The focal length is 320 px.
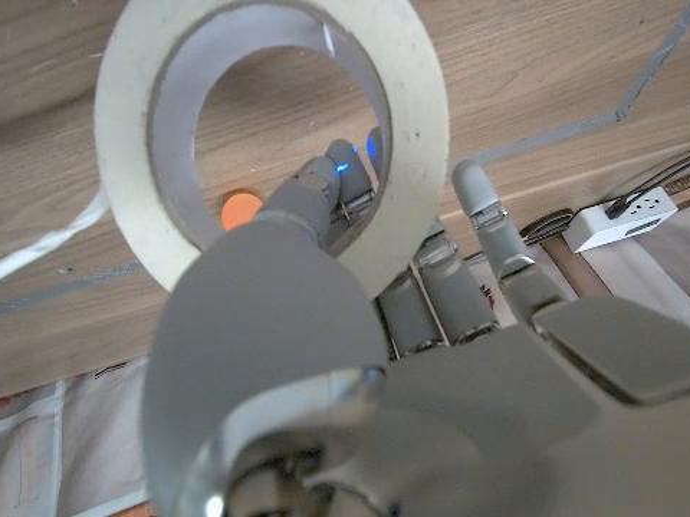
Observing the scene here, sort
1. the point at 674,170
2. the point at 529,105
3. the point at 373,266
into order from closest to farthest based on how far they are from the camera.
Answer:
the point at 373,266 < the point at 529,105 < the point at 674,170

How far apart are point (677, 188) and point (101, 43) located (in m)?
0.74

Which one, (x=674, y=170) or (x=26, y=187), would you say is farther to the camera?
(x=674, y=170)

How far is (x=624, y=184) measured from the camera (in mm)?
467

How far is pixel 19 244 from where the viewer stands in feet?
1.05

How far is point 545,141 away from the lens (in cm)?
34.9

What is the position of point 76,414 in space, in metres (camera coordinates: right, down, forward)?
(-0.489, 0.265, 0.604)

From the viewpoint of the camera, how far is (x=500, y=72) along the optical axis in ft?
0.87

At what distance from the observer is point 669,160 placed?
0.43 meters

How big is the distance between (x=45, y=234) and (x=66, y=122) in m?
0.14

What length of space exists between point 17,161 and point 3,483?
0.65 metres

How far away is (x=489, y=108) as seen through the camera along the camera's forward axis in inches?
11.54

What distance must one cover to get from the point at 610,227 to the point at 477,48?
40.9 centimetres

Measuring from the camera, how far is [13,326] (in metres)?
0.44

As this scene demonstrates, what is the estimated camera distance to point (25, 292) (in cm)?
38.1

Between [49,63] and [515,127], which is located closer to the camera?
[49,63]

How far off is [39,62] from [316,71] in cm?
16.1

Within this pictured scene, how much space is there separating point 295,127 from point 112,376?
23.83 inches

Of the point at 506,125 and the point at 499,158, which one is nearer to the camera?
the point at 506,125

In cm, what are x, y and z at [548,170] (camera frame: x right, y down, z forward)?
(26.0, -10.3, 39.5)

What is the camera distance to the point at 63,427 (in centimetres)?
59.9

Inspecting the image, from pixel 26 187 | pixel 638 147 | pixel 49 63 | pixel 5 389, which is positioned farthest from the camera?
pixel 5 389

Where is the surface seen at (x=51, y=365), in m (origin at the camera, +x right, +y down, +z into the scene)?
(-0.497, 0.169, 0.565)
